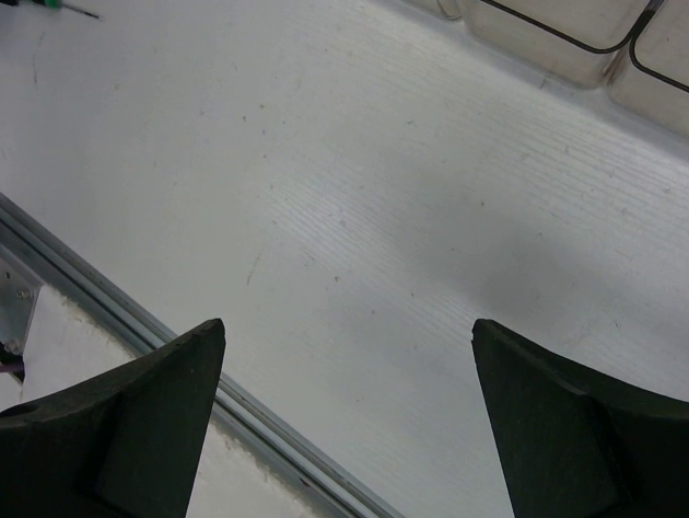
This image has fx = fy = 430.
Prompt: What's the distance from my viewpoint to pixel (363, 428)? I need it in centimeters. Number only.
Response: 28

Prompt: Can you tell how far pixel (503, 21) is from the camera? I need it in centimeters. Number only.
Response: 22

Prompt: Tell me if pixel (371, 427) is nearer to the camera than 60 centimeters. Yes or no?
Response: yes

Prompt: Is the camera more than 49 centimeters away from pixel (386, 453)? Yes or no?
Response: no

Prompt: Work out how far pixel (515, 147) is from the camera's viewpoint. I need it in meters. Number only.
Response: 0.22

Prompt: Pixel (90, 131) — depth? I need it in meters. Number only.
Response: 0.35

